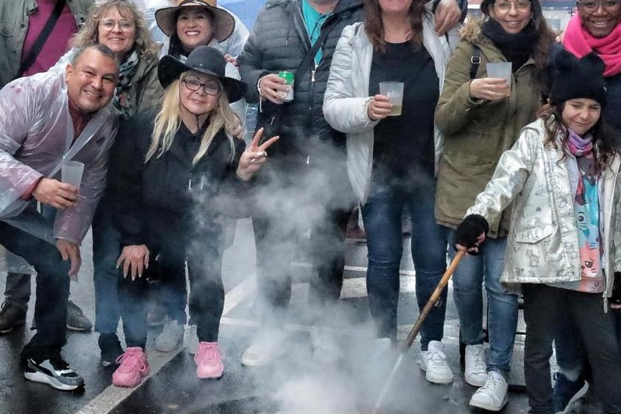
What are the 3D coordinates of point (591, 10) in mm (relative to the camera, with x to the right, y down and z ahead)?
(1169, -832, 4784)

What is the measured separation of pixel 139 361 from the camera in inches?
214

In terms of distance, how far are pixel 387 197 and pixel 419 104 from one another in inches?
18.8

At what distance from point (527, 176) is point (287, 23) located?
1.70m

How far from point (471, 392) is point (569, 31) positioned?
5.79ft

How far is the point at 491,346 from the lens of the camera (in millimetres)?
5274

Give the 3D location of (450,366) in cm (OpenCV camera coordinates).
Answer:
(70, 81, 581)

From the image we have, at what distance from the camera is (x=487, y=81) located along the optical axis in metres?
4.84

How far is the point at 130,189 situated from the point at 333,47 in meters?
1.28

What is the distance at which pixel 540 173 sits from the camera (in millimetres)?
4603

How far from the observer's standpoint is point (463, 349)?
571 centimetres

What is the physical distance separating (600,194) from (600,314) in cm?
48

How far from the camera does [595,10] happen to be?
4.78 m

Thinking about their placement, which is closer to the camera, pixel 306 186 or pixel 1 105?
pixel 1 105

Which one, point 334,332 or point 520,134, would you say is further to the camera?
point 334,332

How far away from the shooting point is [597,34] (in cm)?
487

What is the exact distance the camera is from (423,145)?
5.48m

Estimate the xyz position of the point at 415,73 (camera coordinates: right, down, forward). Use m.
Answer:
(0.50, -0.65, 5.42)

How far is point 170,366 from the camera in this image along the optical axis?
569 cm

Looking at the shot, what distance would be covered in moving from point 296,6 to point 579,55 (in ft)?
5.00
